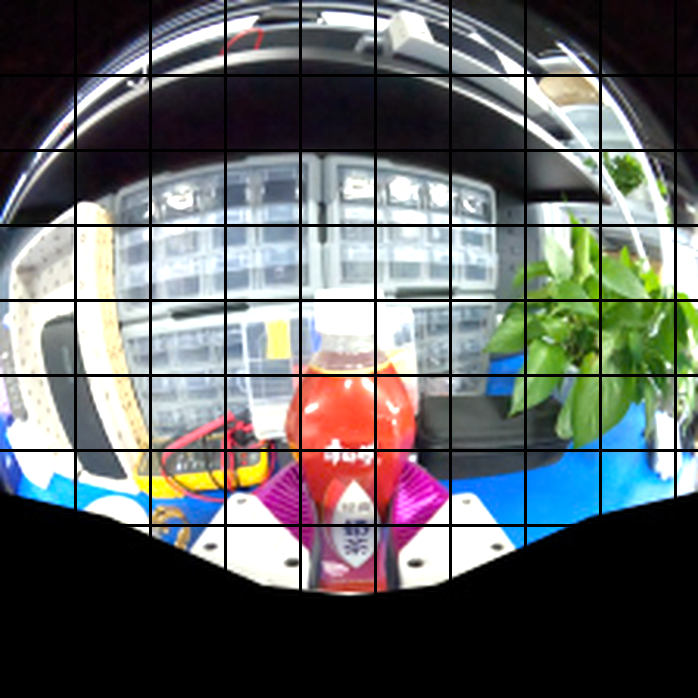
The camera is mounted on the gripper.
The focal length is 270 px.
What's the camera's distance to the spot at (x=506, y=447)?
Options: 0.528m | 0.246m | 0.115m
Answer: 0.246m
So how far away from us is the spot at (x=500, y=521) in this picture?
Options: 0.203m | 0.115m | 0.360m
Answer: 0.203m
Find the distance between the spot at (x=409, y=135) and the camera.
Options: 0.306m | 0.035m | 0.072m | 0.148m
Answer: 0.306m
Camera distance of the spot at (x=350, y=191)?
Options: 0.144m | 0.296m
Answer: 0.296m
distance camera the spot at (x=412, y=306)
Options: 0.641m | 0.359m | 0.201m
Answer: 0.359m
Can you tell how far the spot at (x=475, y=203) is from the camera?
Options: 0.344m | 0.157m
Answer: 0.344m
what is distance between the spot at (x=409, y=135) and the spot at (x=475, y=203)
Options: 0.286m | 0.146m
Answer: 0.146m
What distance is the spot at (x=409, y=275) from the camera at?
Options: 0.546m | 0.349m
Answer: 0.349m
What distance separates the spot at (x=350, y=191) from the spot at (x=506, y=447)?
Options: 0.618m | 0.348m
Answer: 0.348m
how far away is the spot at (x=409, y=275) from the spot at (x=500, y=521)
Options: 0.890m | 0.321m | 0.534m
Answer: 0.321m
